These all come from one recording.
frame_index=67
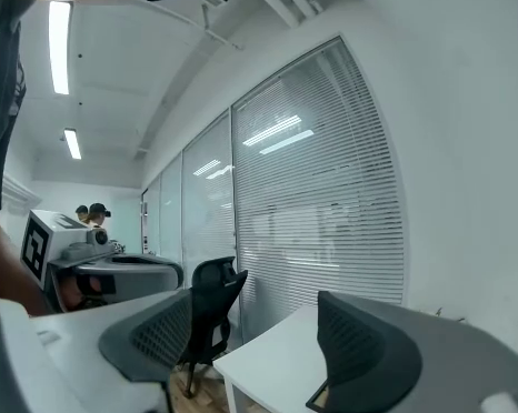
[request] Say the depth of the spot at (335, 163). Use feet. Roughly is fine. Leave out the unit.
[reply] 3
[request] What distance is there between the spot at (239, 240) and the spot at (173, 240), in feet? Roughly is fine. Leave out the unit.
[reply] 5
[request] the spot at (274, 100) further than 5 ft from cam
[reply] nope
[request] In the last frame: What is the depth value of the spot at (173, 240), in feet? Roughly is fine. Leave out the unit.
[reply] 8
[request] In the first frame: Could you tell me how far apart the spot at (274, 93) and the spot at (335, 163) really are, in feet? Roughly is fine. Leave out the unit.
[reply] 3
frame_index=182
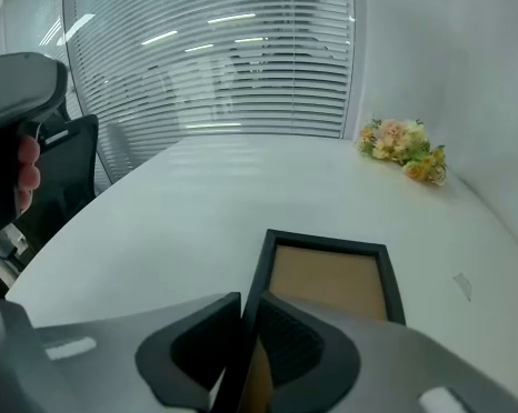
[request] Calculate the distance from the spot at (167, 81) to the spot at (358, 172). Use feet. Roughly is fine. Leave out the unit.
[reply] 2
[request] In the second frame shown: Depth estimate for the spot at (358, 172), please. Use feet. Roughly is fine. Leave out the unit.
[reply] 1
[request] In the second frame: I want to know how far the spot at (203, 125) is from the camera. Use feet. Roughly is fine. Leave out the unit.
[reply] 2
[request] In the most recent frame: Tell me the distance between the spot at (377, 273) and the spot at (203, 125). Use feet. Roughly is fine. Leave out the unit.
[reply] 2
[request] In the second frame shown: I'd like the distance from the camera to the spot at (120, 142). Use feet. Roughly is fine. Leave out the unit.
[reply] 2
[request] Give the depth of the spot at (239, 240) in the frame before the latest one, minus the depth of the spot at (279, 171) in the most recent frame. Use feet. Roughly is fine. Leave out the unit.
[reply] 3
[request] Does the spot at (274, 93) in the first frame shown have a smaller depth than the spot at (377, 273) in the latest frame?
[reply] nope
